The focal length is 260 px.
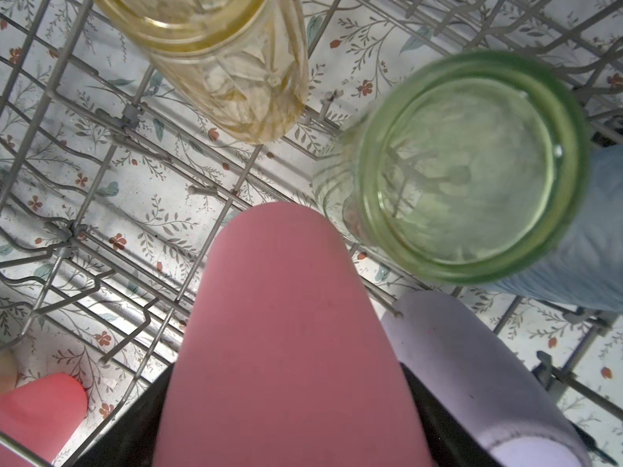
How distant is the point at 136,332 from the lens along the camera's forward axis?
0.253 metres

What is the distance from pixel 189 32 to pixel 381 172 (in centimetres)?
6.7

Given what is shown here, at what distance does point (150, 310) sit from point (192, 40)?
257 millimetres

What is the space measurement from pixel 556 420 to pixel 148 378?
311 millimetres

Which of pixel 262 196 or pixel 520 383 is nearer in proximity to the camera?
pixel 520 383

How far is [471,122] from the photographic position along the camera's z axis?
7.4 cm

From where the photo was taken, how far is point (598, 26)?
0.252 meters

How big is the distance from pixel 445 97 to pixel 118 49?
11.95 inches

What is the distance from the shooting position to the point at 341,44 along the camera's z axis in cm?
24.3

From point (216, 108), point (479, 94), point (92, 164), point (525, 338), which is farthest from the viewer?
point (525, 338)

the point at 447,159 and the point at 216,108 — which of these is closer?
the point at 447,159

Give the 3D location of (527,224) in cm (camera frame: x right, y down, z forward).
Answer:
(5.9, -0.2, 7.9)

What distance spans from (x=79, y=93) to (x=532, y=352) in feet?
1.638

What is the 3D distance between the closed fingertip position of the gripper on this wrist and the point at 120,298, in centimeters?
24.4

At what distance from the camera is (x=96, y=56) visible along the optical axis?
23.2 cm

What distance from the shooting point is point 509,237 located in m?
0.079

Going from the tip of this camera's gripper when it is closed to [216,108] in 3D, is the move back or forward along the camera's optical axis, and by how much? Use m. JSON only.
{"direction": "forward", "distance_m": 0.024}

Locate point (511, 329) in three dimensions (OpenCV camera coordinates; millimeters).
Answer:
(190, 86, 273)

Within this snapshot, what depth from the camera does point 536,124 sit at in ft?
0.241

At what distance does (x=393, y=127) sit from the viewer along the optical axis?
0.074 meters

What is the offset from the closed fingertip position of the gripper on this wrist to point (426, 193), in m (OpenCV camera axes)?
(0.042, -0.059, -0.017)

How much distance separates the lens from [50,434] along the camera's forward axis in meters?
0.207

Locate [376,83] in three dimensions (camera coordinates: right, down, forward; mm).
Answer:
(59, -131, 248)

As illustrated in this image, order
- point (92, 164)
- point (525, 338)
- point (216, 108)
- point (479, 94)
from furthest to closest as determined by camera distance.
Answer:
point (525, 338) > point (92, 164) > point (216, 108) > point (479, 94)

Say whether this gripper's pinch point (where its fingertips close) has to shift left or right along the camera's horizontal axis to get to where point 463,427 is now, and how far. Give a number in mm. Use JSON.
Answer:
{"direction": "right", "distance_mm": 51}

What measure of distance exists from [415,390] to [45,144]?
0.358m
